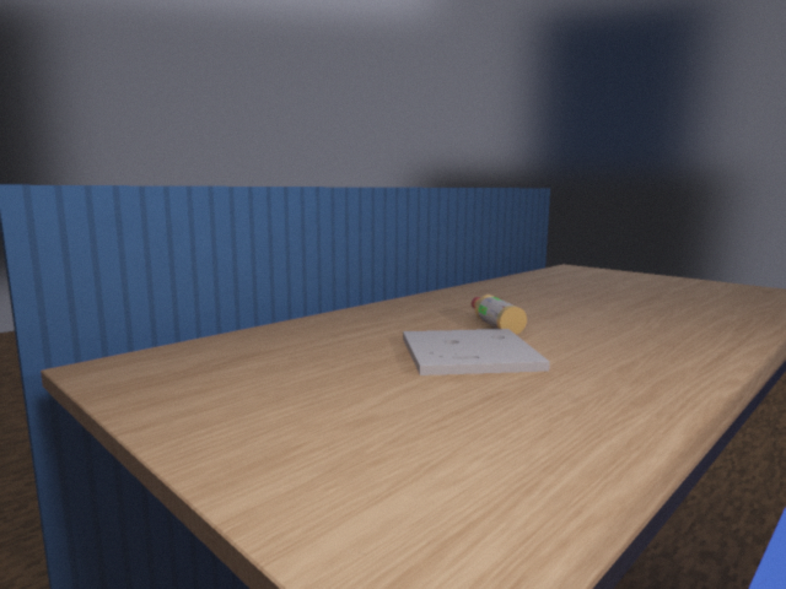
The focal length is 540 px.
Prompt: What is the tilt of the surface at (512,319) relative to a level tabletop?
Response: around 90°

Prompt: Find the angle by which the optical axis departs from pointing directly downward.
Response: around 79°

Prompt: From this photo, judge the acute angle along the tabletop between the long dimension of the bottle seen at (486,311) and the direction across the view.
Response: around 75°

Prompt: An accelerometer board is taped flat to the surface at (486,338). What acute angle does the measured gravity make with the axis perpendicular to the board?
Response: around 1°

